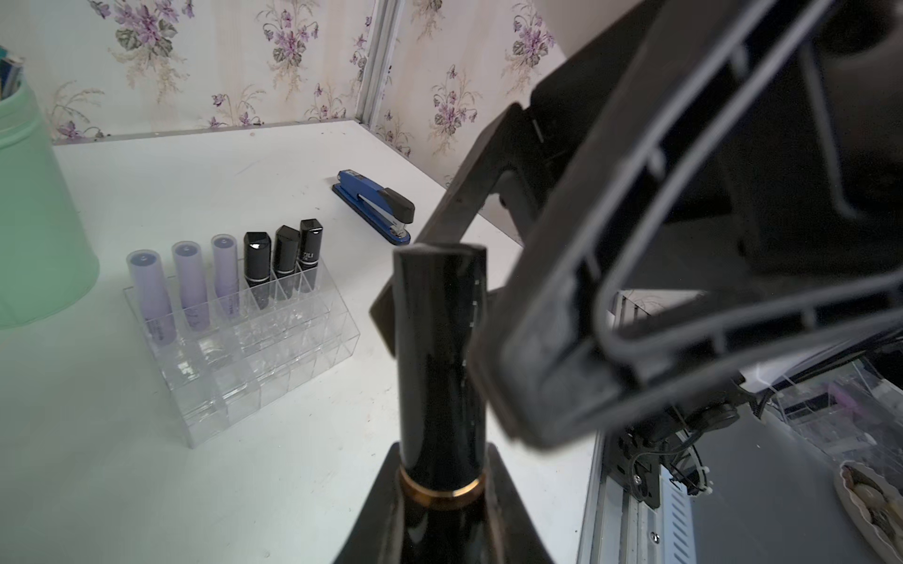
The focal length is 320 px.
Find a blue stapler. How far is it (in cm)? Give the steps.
Position in the image: (376, 205)
Endpoints: (340, 171), (405, 226)
Apparent span = sqrt((405 - 340)^2 + (226 - 171)^2) = 85 px
Actual span ≈ 14.0 cm
Depth = focal length * actual span / apparent span = 320 * 14.0 / 85 = 52.7 cm
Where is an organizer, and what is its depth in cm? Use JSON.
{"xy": [293, 376], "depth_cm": 30.0}
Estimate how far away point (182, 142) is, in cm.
46.2
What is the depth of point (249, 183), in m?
0.46
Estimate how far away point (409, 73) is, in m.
0.74
